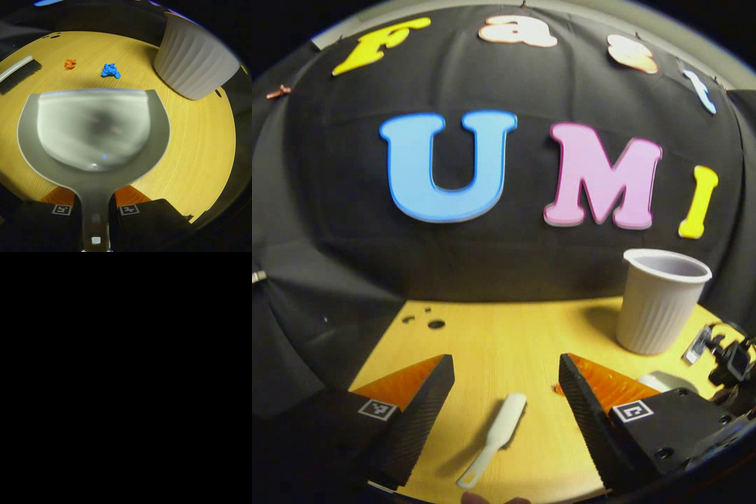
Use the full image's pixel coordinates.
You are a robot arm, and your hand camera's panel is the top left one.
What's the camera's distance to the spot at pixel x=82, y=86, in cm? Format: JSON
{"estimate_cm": 20.6}
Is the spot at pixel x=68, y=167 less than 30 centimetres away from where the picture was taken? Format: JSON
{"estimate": true}
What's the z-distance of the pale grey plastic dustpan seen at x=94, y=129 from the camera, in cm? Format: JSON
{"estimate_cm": 16.3}
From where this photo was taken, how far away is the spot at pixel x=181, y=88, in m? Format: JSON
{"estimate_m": 0.242}
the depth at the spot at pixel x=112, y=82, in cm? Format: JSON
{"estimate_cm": 22.9}
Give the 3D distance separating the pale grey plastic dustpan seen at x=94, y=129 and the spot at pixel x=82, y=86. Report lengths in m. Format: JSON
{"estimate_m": 0.115}
